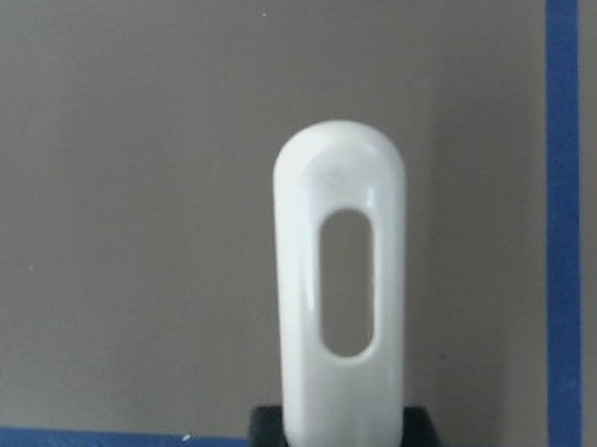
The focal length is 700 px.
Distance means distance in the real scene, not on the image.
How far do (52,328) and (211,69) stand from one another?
0.299 ft

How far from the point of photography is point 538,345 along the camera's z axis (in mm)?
207

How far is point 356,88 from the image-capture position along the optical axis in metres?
0.212

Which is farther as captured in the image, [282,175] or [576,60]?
[576,60]

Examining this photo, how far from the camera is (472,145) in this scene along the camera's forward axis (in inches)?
8.29

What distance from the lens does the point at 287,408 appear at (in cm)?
14.3

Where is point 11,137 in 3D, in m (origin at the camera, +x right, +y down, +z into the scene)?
(-0.088, -0.026, 0.211)

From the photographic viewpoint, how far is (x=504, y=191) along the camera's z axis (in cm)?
21.0

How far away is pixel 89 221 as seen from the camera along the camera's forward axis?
21.0 cm

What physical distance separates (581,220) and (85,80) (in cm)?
15.5

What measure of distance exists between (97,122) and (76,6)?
3.7 centimetres

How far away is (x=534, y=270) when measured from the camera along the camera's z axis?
0.683 ft

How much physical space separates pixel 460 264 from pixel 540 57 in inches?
2.66

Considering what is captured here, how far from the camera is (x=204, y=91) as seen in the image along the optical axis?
0.212 meters

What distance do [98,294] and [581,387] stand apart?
0.472ft

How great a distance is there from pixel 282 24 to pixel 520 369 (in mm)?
125

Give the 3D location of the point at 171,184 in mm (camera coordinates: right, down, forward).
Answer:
(-38, -12, 210)

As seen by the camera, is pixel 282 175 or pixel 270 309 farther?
pixel 270 309

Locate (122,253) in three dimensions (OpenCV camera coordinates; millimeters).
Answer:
(-52, 9, 209)

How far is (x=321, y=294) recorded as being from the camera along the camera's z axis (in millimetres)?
206

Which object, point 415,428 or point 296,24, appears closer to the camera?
point 415,428
